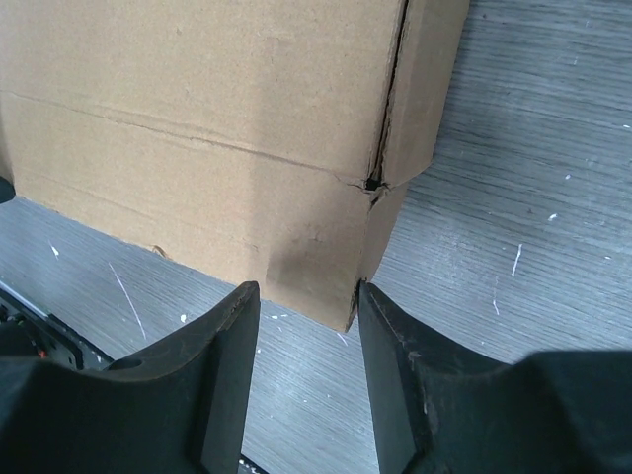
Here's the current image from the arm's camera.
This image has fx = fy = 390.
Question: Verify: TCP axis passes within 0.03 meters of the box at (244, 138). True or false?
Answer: False

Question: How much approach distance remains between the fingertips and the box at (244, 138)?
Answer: About 3.8 centimeters

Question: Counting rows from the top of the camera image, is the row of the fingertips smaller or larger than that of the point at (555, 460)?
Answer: Smaller

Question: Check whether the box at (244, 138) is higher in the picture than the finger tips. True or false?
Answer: True

